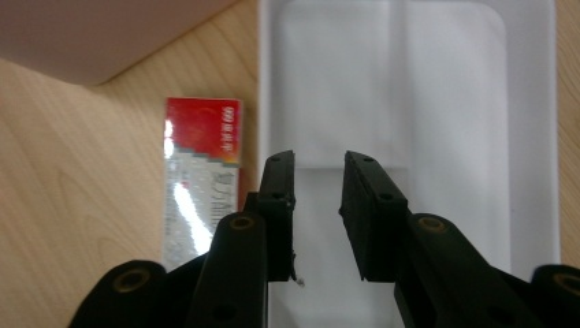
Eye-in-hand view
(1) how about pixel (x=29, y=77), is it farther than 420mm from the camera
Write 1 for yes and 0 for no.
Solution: 0
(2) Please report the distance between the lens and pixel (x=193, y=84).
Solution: 180mm
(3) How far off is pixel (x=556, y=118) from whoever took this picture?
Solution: 189mm
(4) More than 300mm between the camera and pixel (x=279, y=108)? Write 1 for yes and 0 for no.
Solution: 0
